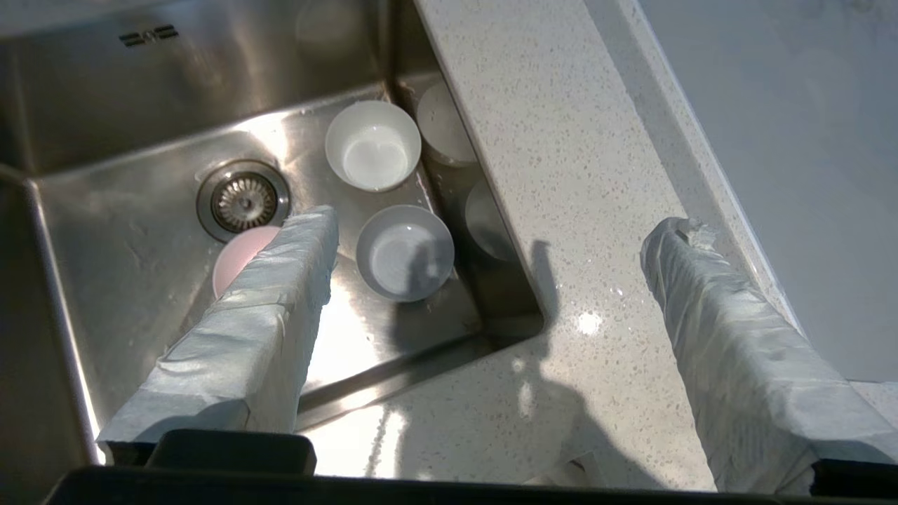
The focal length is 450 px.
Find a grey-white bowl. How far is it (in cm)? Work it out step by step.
Pixel: (405, 252)
Endpoints: (362, 231), (449, 275)
Span in the image = √((449 − 362)² + (275 − 231)²) = 97 px
Real span ≈ 13.4 cm
Depth = focal length × real span ÷ span in the image = 450 × 13.4 ÷ 97 = 62.2 cm
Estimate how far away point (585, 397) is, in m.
0.36
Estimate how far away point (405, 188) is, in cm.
64.0
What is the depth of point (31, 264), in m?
0.55
